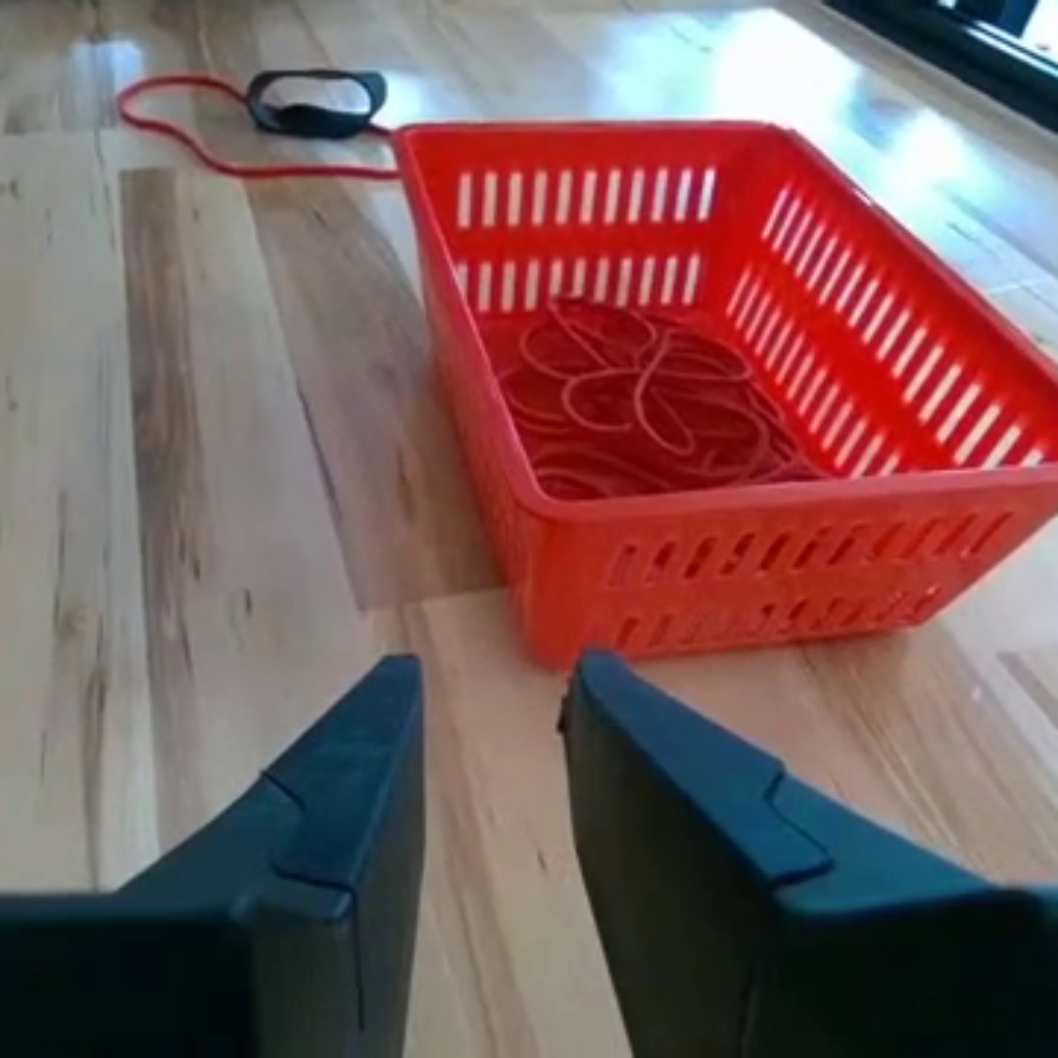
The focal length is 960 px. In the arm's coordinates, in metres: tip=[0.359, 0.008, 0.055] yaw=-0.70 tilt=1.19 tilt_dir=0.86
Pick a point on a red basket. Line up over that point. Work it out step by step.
Red basket: pixel (700, 221)
Where the gripper would land: (468, 949)
Offset right in the image: about 0.072 m
Offset up in the image: about 0.194 m
Image right, in the arm's axes = (cos(yaw), sin(yaw)) = (cos(-0.70), sin(-0.70)) = (0.765, -0.644)
Image up, in the arm's axes = (-sin(yaw), cos(yaw)) = (0.644, 0.765)
Move = offset right * image right + offset up * image up = 0.072 * (0.765, -0.644) + 0.194 * (0.644, 0.765) = (0.180, 0.102) m
New position = tip + move = (0.359, 0.008) + (0.180, 0.102) = (0.539, 0.110) m
Distance to move = sqrt(0.180^2 + 0.102^2) = 0.207 m
Lined up to begin with (within 0.02 m)? 0.207 >= 0.02, so no
